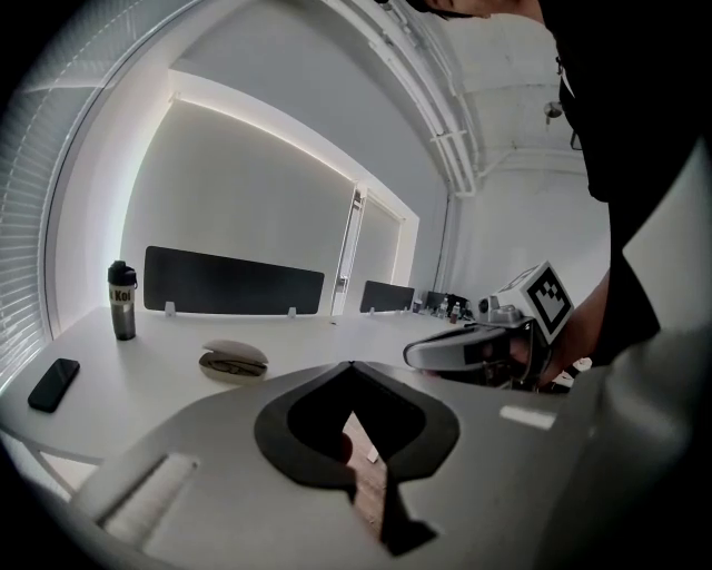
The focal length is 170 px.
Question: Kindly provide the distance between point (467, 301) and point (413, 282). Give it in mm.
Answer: ~942 mm

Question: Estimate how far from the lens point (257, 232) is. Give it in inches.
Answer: ~31.6 in

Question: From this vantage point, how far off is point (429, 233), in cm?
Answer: ~211.5 cm

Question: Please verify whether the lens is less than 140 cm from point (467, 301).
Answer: No

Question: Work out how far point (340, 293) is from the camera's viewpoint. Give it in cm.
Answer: ~134.9 cm

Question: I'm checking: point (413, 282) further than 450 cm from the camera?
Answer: No

